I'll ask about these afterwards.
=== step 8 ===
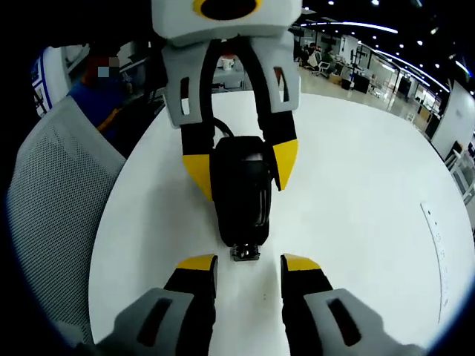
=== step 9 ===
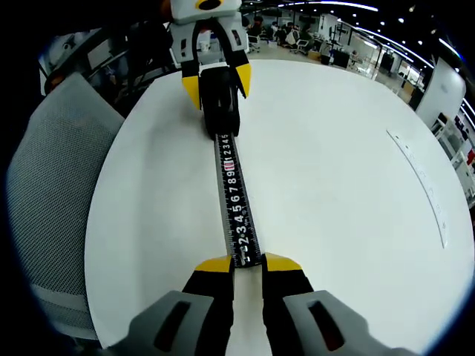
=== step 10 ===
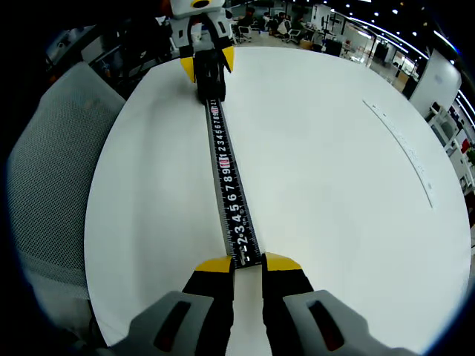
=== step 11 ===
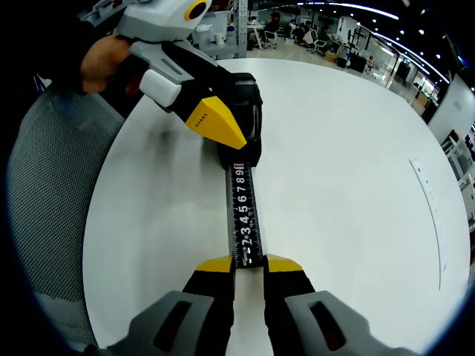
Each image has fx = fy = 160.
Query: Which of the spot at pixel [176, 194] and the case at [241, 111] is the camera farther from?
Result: It would be the spot at pixel [176, 194].
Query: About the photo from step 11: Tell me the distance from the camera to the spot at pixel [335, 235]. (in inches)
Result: The spot at pixel [335, 235] sits about 5.2 inches away.
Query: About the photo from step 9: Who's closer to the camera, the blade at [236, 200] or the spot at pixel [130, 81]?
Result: The blade at [236, 200], it seems.
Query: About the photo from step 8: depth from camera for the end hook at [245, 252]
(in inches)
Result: It's about 5.2 inches away.
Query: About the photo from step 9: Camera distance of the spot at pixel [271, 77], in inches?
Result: Close to 13.3 inches.
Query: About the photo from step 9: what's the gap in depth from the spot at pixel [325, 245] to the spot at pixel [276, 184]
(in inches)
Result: It's 1.5 inches deeper.
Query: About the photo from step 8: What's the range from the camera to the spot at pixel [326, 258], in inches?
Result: Roughly 5.3 inches.
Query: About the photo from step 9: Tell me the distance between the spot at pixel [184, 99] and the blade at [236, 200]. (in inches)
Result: I get 10.5 inches.
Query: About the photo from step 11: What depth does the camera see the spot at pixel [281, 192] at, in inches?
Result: Roughly 6.2 inches from the viewpoint.
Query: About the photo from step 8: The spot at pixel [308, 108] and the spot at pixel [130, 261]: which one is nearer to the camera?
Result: the spot at pixel [130, 261]
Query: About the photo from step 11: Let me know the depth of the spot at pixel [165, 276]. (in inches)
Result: Approximately 4.5 inches.
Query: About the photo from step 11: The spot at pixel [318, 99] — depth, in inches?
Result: 10.1 inches, roughly.
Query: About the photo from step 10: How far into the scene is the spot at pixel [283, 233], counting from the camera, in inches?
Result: That's 5.4 inches.
